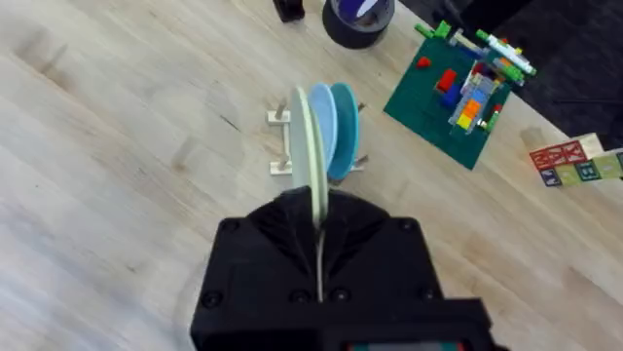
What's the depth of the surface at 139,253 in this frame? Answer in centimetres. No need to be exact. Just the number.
42
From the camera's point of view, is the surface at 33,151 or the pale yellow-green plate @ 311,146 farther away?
surface at 33,151
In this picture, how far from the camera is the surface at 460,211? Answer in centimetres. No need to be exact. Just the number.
51
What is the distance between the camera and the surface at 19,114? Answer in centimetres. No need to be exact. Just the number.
42
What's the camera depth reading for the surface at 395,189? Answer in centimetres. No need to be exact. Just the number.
50
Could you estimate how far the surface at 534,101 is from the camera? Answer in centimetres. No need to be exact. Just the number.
165
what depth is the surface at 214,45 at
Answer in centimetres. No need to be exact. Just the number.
48
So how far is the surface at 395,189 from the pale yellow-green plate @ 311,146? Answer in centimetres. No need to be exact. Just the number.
33
